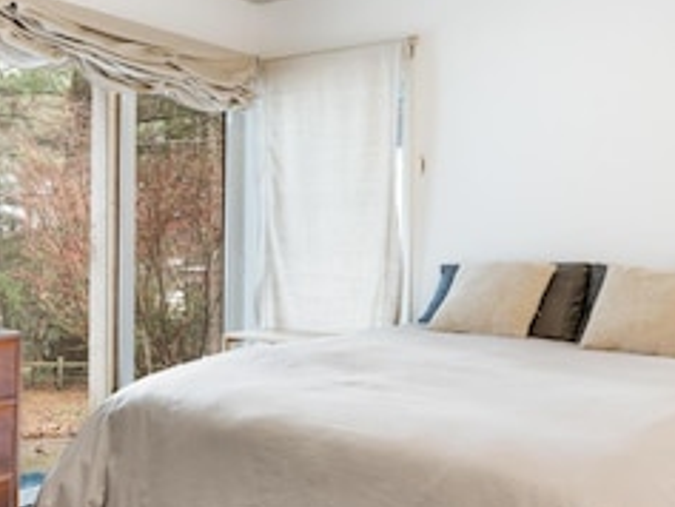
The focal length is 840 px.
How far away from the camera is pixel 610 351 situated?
311cm

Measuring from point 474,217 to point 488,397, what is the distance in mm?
1912

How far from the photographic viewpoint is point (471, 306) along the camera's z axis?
3.51m

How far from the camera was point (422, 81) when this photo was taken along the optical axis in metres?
4.14

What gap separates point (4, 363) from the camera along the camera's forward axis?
2624 millimetres

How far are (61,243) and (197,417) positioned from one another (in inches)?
84.9

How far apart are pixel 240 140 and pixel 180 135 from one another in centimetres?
40

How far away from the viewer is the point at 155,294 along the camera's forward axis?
429 cm

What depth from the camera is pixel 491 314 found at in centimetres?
345

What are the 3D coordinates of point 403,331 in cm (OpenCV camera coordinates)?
(25, 32, 349)

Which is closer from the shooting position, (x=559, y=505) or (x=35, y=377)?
(x=559, y=505)

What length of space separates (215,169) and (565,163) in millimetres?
1886

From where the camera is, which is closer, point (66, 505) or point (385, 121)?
point (66, 505)

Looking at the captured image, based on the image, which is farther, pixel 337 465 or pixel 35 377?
pixel 35 377

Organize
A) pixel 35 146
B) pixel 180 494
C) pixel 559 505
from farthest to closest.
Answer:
pixel 35 146 → pixel 180 494 → pixel 559 505

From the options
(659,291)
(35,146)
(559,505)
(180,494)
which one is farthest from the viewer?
(35,146)

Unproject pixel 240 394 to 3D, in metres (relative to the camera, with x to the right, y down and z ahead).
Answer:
(-0.25, 0.36, 2.15)

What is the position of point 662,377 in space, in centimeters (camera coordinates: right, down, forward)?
(94, 36, 258)

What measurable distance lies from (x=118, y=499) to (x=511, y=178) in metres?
2.42

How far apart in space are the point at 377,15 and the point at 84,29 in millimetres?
1524

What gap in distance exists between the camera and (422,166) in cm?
415

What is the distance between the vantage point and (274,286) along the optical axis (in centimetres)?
451

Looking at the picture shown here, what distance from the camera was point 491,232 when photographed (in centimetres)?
395
